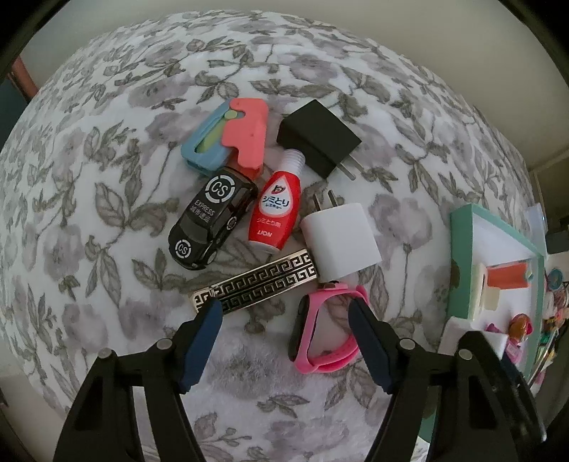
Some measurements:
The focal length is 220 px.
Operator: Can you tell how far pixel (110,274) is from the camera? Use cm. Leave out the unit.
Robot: 12.5
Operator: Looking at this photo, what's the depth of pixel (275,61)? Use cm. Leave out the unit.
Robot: 17.7
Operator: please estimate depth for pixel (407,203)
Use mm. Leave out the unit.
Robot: 162
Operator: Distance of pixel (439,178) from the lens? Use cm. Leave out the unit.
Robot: 17.4
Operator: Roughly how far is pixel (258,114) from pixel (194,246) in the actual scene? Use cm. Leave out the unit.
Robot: 10.4
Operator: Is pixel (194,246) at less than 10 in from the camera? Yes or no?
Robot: yes
